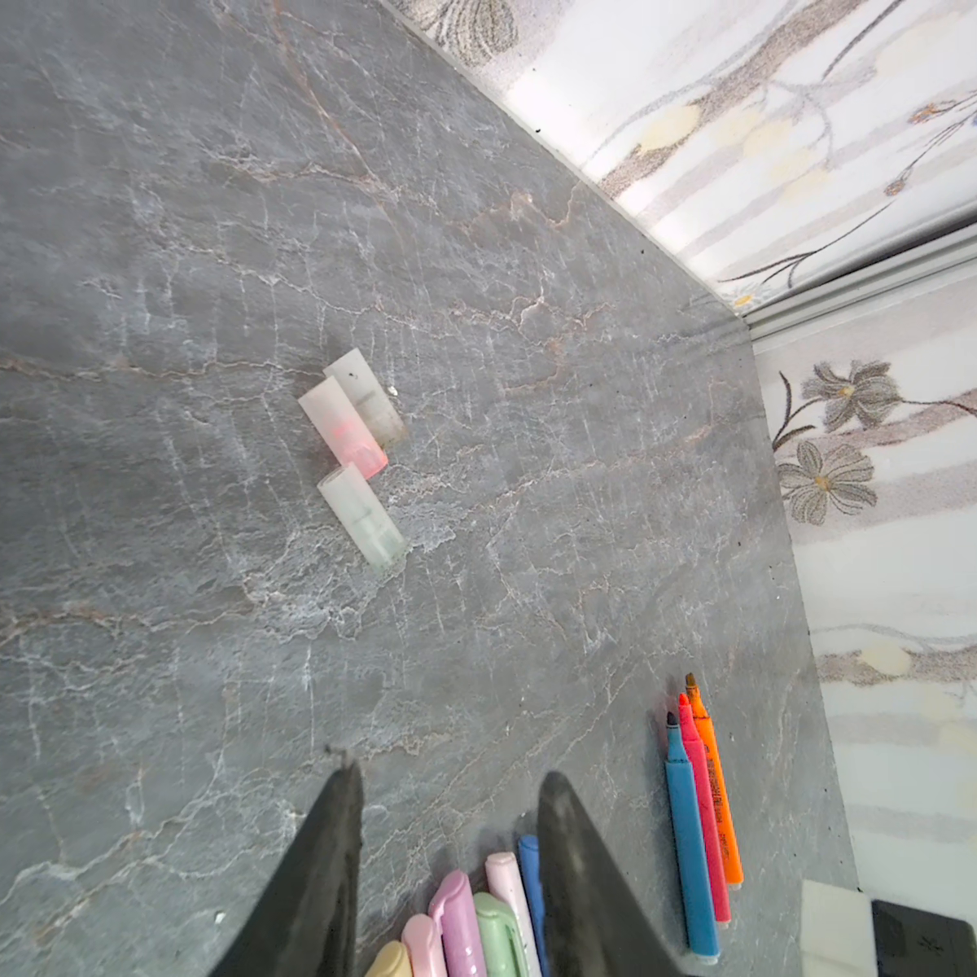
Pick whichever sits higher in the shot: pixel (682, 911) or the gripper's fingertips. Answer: the gripper's fingertips
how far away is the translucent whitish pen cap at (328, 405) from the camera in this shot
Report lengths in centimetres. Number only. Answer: 18.9
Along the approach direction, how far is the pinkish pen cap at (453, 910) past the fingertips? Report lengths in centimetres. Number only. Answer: 4.4
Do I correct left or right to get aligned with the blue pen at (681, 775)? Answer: right
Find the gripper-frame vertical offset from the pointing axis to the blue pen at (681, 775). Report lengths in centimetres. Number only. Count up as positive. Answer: -19.2
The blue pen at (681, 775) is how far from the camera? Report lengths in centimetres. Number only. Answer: 31.2
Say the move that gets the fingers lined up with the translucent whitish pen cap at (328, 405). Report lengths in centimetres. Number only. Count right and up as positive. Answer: -4.1, 2.5
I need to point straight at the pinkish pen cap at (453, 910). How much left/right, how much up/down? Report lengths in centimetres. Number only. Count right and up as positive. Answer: 0.2, -12.0
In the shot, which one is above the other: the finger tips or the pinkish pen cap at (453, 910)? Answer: the finger tips
